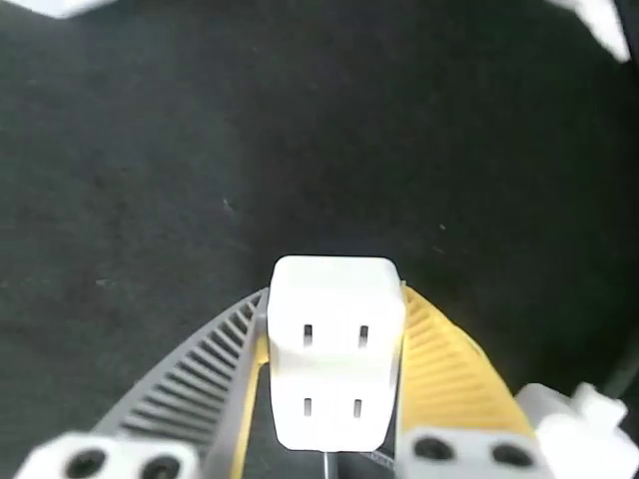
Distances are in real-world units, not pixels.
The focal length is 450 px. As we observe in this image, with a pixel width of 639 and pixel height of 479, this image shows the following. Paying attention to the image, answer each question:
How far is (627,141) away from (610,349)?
0.06 meters

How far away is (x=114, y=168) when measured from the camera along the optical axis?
0.383 feet

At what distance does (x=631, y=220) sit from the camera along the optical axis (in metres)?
0.11

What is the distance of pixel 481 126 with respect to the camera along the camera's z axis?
109mm

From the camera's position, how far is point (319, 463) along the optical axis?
137 mm

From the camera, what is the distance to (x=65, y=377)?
0.13 metres

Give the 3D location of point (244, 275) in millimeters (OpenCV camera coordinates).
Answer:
(-17, 11, 122)

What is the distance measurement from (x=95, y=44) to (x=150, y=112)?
2.0 centimetres

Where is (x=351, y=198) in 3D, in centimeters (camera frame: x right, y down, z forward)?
(1.1, -0.9, 11.5)

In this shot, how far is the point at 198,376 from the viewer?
0.09 metres

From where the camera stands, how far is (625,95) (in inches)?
4.17

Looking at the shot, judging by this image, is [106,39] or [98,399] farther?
[98,399]

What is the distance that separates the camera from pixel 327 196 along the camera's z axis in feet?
0.38

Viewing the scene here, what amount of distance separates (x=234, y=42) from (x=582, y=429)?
0.12m

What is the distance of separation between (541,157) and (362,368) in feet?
0.22

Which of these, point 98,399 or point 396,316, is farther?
point 98,399

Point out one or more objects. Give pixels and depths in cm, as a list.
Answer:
- white outlet socket [332, 359]: 11.1 cm
